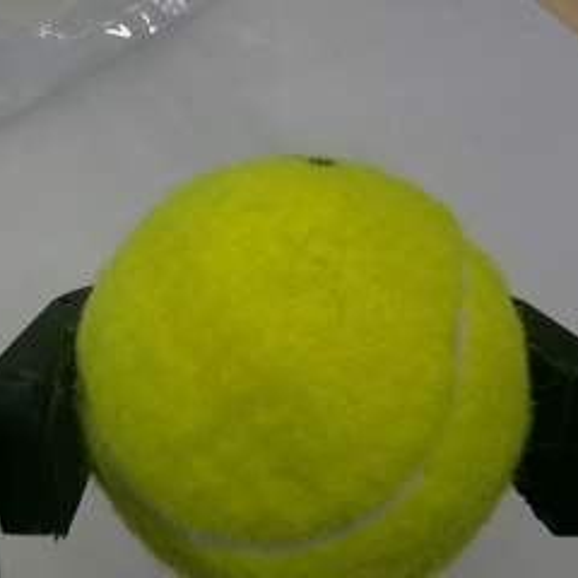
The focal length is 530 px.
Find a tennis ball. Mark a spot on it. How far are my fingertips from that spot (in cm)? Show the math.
Where the fingertips would meet: pixel (281, 319), depth ≈ 11.2 cm
Tennis ball: pixel (302, 403), depth ≈ 5.7 cm
Ahead = object depth - fingertip depth = 5.7 - 11.2 = -5.5 cm
Right of the fingertips ≈ -0.2 cm
Down from the fingertips ≈ 0.6 cm
Straight-line distance = √(ahead² + right² + down²) = √((-5.5)² + (-0.2)² + 0.6²) = 5.5 cm
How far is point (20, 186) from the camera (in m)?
0.240
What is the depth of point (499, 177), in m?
0.244
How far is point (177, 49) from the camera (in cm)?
26.7
